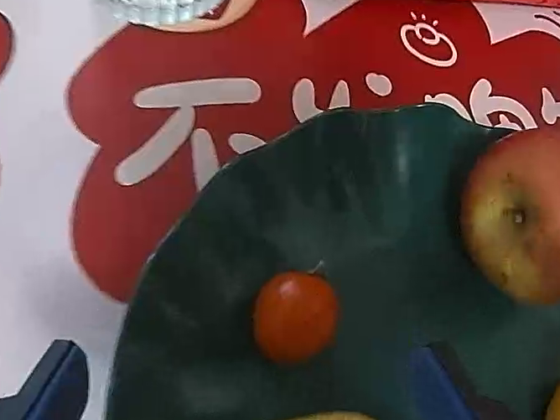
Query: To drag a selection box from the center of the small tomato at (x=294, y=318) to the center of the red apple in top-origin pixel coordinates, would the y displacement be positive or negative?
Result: Negative
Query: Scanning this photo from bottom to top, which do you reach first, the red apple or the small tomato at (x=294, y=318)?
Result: The small tomato
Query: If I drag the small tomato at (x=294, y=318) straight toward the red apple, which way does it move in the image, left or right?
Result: Right
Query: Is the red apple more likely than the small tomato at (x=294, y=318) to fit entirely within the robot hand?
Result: No
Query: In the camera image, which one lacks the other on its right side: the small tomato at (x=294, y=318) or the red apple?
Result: The red apple
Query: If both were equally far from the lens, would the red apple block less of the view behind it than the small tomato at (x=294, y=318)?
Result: No
